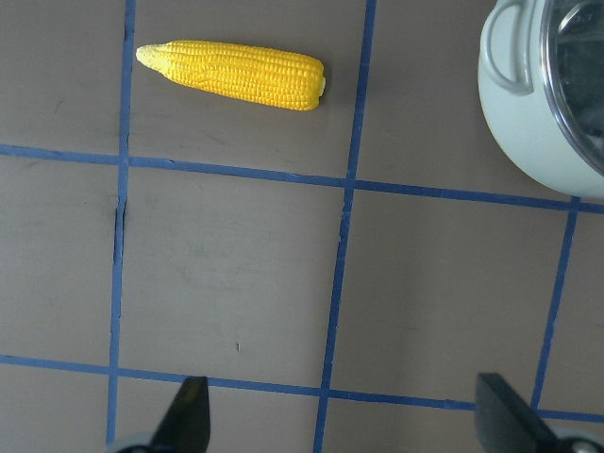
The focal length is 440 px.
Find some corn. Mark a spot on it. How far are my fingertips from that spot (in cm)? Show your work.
Where the fingertips would meet: at (338, 384), depth: about 16.0 cm
Corn: at (255, 75), depth: about 40.6 cm
Forward = object depth - fingertip depth = 40.6 - 16.0 = 24.6 cm
Right of the fingertips: about -5.9 cm
Down from the fingertips: about -19.9 cm
Distance = sqrt(forward^2 + right^2 + down^2) = sqrt(24.6^2 + (-5.9)^2 + (-19.9)^2) = 32.2 cm
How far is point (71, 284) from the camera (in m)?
0.485
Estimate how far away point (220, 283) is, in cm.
48.2
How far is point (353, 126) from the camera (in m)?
0.456
